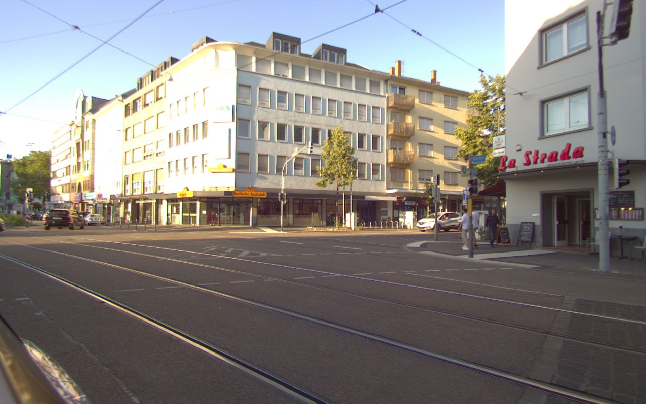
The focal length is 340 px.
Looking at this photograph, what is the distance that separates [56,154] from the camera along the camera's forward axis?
240ft

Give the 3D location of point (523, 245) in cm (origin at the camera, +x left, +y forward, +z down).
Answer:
(-938, 1536, 198)

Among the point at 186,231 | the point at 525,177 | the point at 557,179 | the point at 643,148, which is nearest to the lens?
the point at 643,148

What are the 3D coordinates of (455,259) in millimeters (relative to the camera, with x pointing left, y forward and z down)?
(-4853, 11821, 2008)

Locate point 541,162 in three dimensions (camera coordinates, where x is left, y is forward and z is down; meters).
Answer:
(-8.83, 13.25, -1.49)

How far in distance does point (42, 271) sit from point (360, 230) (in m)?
24.2

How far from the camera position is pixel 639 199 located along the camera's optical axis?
11.5 meters

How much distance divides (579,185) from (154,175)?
3895cm

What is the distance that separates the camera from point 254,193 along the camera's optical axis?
96.0 feet

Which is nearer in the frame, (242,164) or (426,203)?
(242,164)

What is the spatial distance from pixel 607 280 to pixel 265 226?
26122mm

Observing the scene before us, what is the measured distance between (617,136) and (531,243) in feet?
20.7

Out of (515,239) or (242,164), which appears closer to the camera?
(515,239)

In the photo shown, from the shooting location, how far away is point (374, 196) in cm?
3649

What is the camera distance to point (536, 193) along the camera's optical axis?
14.9 metres

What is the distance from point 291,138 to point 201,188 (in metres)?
9.70

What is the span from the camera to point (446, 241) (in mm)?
19180

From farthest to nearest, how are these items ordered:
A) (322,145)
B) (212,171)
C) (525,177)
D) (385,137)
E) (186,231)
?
(385,137) → (322,145) → (212,171) → (186,231) → (525,177)

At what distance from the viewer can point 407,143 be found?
38575 millimetres

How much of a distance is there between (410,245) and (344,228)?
14561 mm

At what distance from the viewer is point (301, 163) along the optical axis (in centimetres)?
3325

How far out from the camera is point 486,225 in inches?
611

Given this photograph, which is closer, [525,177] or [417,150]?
[525,177]
